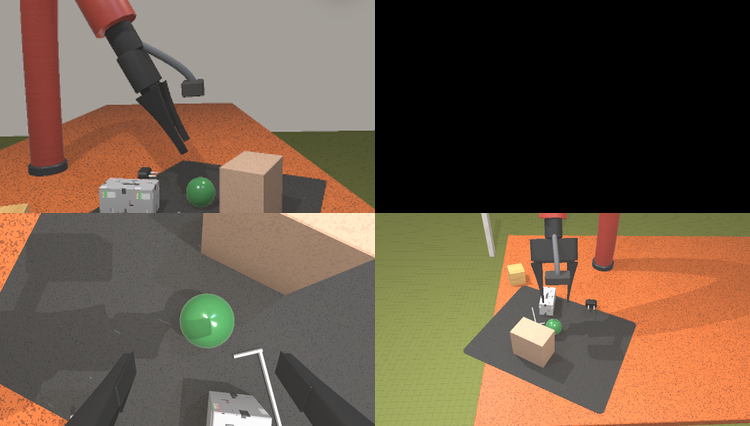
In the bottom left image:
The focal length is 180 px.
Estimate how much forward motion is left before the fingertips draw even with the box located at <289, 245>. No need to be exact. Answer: Around 0.06 metres forward.
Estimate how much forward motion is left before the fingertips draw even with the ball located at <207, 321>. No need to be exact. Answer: Around 0.06 metres forward.
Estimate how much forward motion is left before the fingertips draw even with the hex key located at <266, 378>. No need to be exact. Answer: Around 0.07 metres forward.
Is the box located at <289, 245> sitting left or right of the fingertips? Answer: Right, no doubt.
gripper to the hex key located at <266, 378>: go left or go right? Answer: right
